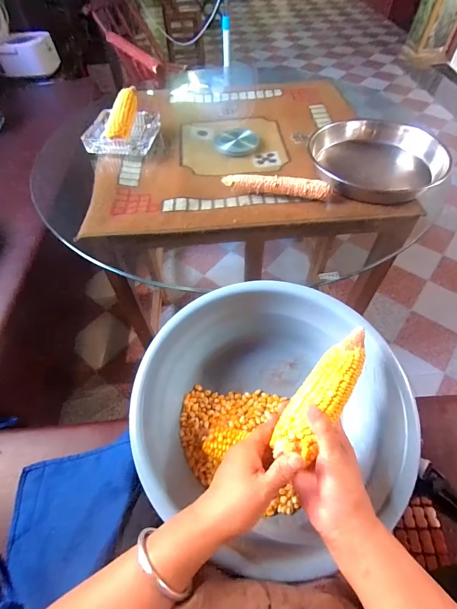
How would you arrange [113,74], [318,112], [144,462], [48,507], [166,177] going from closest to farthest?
[144,462] → [48,507] → [166,177] → [318,112] → [113,74]

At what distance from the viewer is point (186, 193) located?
25.87 inches

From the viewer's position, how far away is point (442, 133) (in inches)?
75.77

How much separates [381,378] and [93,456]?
0.495m

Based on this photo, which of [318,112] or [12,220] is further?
[12,220]

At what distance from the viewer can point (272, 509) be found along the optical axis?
16.57 inches

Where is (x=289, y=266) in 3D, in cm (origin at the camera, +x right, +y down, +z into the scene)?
(25.9, -16.1, 131.2)

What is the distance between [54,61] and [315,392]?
1.863 meters

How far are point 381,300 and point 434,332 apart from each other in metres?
0.216

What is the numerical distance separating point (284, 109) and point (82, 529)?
3.408 feet

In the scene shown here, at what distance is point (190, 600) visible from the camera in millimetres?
271

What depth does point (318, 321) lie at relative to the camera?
0.465 m

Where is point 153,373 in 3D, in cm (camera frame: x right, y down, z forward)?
(-10.2, 9.3, 42.3)

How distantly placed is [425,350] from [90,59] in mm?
2336

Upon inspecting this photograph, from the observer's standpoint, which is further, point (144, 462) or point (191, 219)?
point (191, 219)

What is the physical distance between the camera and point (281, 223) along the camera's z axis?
23.62 inches

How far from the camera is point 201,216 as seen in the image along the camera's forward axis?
595mm

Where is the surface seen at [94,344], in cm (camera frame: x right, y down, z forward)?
(-47.3, 14.3, 110.1)

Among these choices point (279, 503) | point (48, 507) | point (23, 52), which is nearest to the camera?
point (279, 503)

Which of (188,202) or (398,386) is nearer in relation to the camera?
(398,386)

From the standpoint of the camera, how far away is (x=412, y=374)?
103.1 centimetres

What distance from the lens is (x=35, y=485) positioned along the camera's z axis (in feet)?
1.738

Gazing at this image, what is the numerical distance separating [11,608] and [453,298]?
142.7 cm
